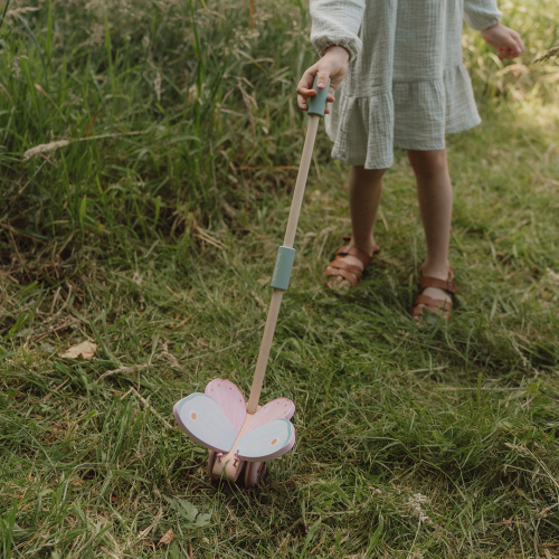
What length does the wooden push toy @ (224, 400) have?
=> About 54 cm
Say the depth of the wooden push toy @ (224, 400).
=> About 122 cm
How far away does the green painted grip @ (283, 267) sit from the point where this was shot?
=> About 118 cm
